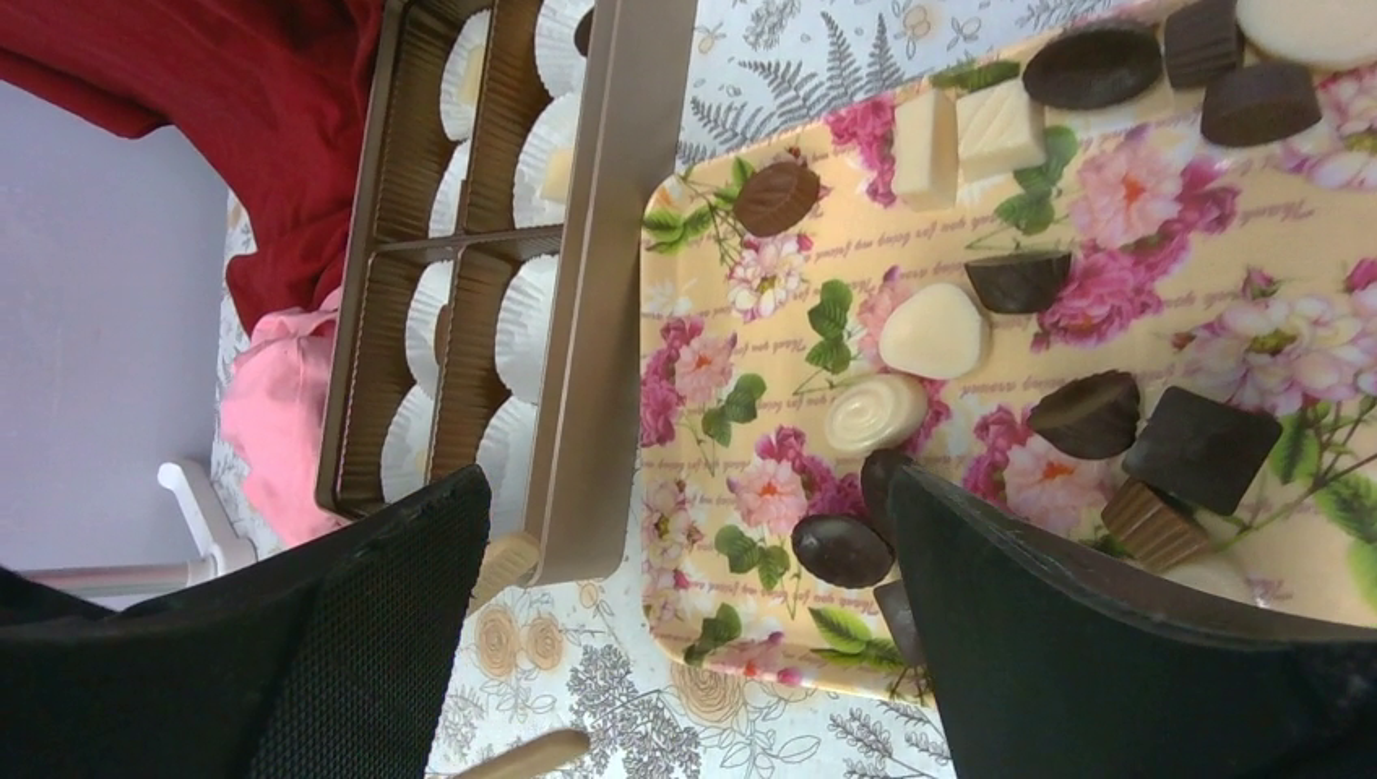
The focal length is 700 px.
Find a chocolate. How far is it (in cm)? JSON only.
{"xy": [1197, 455], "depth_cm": 18.2}
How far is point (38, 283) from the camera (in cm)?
63.8
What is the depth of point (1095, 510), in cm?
21.0
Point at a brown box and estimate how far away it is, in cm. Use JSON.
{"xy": [604, 447], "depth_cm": 32.1}
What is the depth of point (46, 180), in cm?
65.7
